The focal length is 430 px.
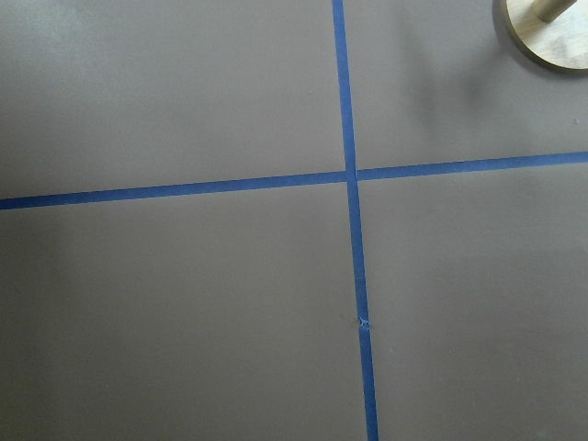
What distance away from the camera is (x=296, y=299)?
38.4 centimetres

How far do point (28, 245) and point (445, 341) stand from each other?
38.7 centimetres

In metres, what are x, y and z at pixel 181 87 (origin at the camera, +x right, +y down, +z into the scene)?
(-0.103, -0.123, 0.388)

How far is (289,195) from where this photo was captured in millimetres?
386

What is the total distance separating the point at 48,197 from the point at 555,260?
1.515ft

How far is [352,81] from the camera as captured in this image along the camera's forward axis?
1.266 feet

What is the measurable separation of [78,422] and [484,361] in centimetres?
37.0

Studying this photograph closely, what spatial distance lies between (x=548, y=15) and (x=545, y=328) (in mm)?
273

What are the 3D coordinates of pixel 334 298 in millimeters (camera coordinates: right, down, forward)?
(36, 68, 384)

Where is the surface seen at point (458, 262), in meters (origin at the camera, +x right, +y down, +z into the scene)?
(0.147, 0.035, 0.383)

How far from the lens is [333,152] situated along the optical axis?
15.17 inches

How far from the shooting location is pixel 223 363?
0.39 meters

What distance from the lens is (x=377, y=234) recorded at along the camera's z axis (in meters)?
0.38

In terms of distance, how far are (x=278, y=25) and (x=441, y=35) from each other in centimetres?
14.7

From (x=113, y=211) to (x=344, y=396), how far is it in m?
0.27

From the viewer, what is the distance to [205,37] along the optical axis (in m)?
0.39

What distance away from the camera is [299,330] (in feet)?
1.26

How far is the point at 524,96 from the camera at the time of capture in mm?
383
